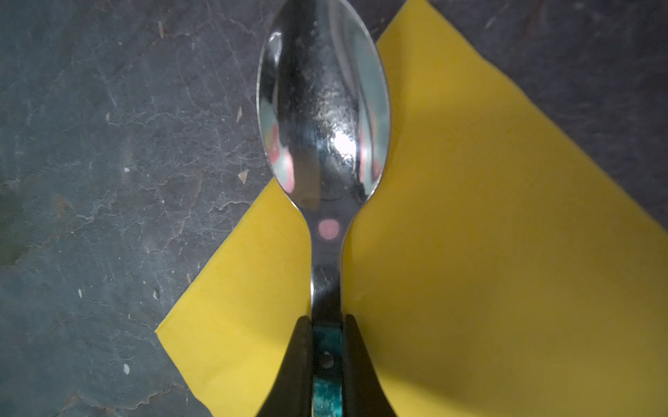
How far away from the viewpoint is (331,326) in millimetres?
84

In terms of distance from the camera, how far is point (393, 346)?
0.091 metres

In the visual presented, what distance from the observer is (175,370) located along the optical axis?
143 millimetres

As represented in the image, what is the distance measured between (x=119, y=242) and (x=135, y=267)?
0.017 metres

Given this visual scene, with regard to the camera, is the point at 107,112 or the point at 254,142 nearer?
the point at 254,142

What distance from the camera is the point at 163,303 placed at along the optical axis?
0.447 ft

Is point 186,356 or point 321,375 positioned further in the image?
point 186,356

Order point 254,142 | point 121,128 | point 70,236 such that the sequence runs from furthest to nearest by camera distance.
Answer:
1. point 70,236
2. point 121,128
3. point 254,142

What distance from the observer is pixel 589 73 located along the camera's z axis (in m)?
0.062

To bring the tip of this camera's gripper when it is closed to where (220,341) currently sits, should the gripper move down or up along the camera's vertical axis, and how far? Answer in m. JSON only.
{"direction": "down", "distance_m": 0.020}

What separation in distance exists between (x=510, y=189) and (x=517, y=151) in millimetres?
11

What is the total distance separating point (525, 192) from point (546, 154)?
11 mm

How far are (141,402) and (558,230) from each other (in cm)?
25.0

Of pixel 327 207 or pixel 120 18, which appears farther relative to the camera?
pixel 120 18

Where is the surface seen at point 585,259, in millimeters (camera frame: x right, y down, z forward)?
(75, 16, 68)

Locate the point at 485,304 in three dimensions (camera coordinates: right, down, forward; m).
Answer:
(0.053, 0.033, 0.078)

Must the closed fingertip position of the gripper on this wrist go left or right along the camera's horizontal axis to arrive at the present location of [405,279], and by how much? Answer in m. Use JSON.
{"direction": "right", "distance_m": 0.029}

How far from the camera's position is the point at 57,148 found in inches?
5.76

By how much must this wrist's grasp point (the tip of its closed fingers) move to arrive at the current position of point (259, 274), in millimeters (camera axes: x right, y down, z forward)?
(-30, -19, 13)

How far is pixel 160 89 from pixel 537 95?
0.485 ft

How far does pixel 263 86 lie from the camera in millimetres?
77

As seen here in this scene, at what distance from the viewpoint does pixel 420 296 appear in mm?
85

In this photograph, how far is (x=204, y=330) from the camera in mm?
126

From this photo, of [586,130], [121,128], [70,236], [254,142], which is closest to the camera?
[586,130]

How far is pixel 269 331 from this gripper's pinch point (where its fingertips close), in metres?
0.032

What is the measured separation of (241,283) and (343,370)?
0.062 meters

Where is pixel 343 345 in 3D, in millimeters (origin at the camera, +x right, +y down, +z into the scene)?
(5, 46, 78)
